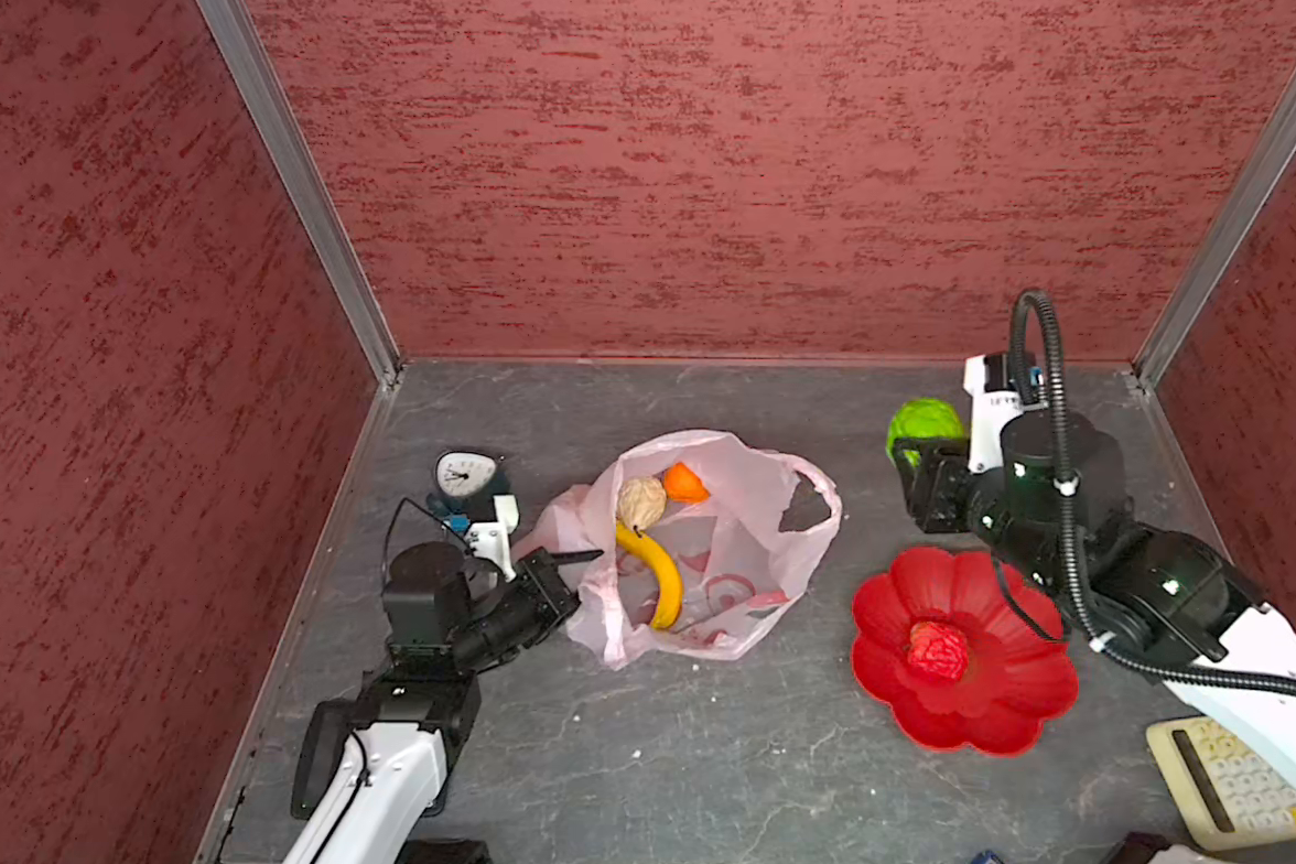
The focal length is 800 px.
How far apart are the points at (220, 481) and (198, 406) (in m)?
0.088
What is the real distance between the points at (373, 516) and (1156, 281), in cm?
114.8
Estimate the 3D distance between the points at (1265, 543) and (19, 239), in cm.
133.0
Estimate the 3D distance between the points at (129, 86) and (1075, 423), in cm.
87.4
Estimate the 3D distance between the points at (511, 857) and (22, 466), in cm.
54.8
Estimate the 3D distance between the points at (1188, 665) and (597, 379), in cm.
92.2
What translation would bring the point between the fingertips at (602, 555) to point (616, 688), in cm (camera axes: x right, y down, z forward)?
0.1, 16.4, 9.4
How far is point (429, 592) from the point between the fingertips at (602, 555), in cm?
22.3
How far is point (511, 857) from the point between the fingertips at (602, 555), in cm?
31.2
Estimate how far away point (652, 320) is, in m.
1.206
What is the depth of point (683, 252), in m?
1.112
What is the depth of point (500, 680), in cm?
90.8
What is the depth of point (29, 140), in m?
0.634
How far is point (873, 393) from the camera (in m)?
1.209
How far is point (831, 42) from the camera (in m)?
0.883
